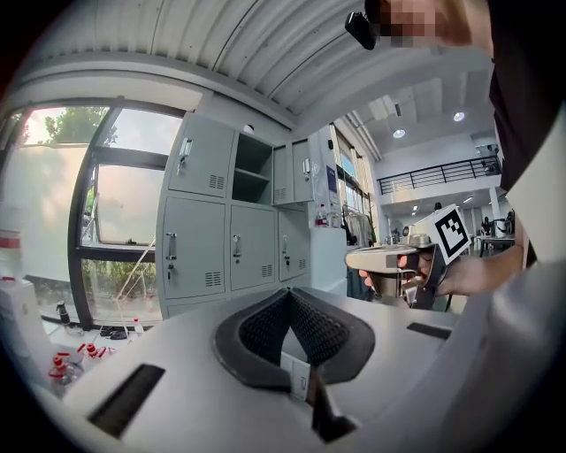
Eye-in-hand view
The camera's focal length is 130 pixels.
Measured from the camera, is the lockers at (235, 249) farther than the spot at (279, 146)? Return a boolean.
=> false
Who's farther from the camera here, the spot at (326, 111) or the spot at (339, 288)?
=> the spot at (326, 111)
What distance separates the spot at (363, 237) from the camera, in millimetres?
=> 2594 mm
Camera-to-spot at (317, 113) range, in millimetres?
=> 1361 mm
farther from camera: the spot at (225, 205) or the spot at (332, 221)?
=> the spot at (332, 221)
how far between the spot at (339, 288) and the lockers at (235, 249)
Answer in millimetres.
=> 999 mm
